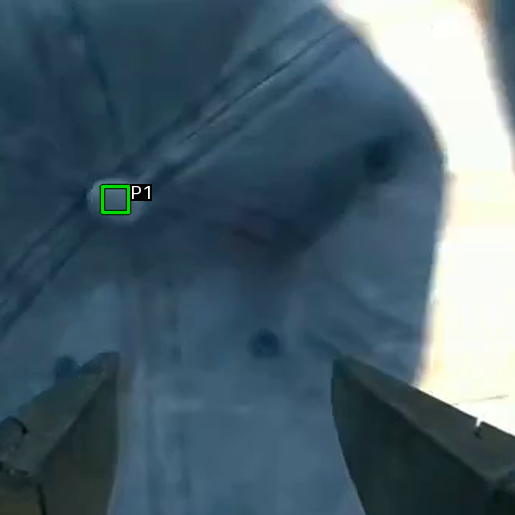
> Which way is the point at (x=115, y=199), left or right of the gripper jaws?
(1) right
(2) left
2
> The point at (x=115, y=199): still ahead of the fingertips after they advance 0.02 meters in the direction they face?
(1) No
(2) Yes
2
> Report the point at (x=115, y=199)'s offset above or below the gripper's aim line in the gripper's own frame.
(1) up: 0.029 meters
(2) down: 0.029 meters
1
